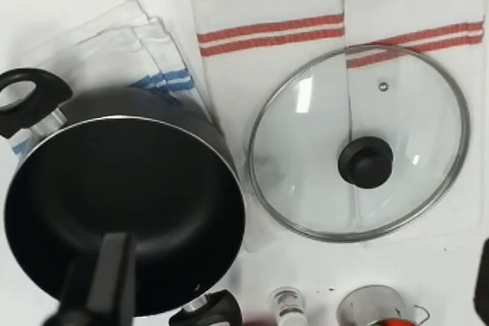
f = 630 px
Input: Were the photo printed and hung upside down on a wall, which of the white bottle @ (289, 304) or the black knob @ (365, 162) would be seen nearer the floor?
Output: The black knob.
Input: Is the black knob closer to the image's left edge than to its right edge?
Output: No.
Input: If a flashlight at the white bottle @ (289, 304) were aimed straight at the black knob, which way across the photo would its beam point, left or right?
Output: Right.
Input: The pot @ (125, 170) would end up on which side, right or left, if the picture were turned through 180°?
Output: Right.
